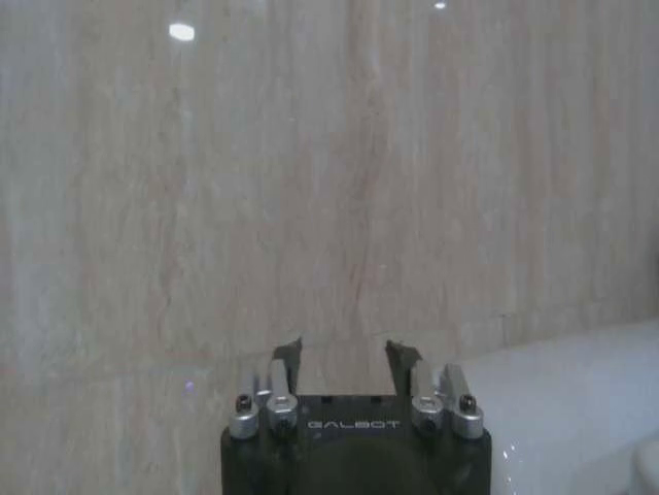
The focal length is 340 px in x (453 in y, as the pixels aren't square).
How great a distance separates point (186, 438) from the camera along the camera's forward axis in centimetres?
27.2

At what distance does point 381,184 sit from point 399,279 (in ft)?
0.255

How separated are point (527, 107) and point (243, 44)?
0.362m

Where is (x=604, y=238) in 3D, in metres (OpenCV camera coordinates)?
(0.405, -0.016, 0.485)

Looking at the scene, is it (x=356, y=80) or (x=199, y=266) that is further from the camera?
(x=356, y=80)

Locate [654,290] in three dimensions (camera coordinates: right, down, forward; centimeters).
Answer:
(52.0, 4.4, 52.8)

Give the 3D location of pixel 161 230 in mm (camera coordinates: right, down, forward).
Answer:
(-137, -14, 269)

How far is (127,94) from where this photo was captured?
0.857ft

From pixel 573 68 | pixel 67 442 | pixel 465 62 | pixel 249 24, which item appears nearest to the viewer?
pixel 67 442

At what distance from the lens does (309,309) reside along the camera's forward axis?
1.030 feet

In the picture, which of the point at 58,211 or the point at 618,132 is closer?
the point at 58,211

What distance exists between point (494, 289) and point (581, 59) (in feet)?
0.986

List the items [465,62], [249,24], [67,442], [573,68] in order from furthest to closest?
[573,68], [465,62], [249,24], [67,442]

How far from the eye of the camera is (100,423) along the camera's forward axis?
250 mm

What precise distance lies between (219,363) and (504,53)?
1.406ft

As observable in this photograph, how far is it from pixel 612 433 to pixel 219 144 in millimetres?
365

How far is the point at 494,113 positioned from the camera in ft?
1.341

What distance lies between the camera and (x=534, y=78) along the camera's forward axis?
0.437 m

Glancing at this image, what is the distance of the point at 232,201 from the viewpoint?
290mm

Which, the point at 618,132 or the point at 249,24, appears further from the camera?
the point at 618,132

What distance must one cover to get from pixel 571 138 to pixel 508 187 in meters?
0.140

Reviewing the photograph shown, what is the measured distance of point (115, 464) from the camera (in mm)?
253

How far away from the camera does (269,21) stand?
304mm
